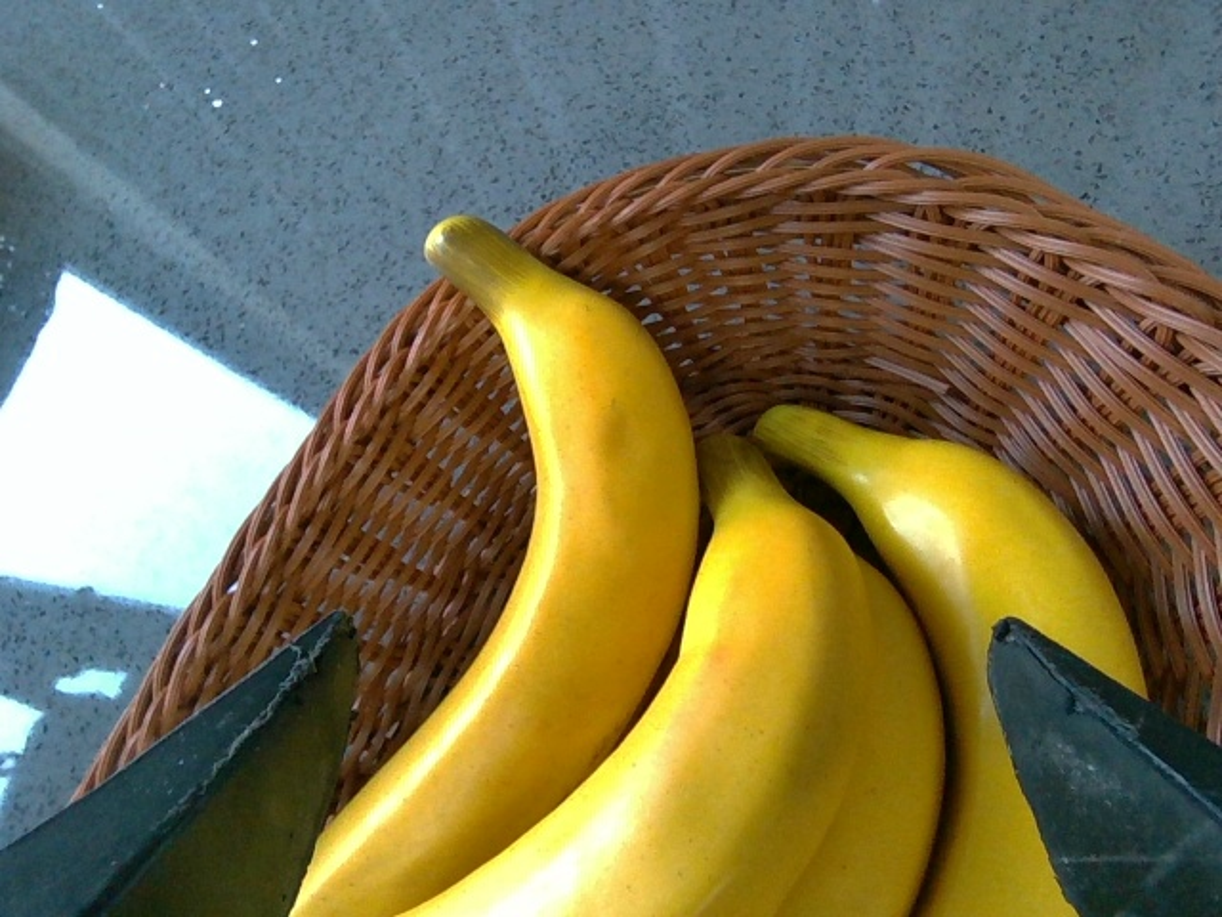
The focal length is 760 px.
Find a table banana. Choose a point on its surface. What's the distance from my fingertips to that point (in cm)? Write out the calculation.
Where the fingertips would meet: pixel (670, 638), depth ≈ 10.0 cm
Table banana: pixel (554, 686), depth ≈ 15.7 cm
Forward = object depth - fingertip depth = 15.7 - 10.0 = 5.7 cm
Right of the fingertips ≈ -1.9 cm
Down from the fingertips ≈ 2.3 cm
Straight-line distance = sqrt(forward^2 + right^2 + down^2) = sqrt(5.7^2 + (-1.9)^2 + 2.3^2) = 6.4 cm
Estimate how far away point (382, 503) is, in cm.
20.6
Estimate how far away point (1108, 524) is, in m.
0.178
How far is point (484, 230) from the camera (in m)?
0.179
